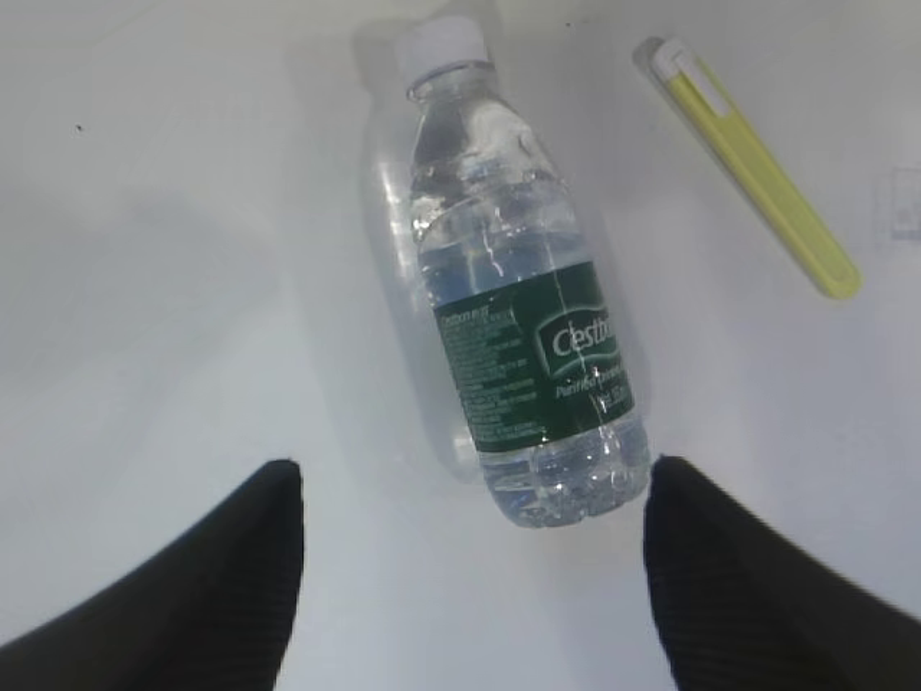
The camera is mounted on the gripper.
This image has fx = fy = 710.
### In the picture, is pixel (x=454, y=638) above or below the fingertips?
In the picture, pixel (x=454, y=638) is below the fingertips.

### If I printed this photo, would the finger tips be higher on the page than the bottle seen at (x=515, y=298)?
No.

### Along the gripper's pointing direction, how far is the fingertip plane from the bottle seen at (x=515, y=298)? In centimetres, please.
11.5 cm more.

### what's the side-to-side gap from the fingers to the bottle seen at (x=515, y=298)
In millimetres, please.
Roughly 15 mm to the right.

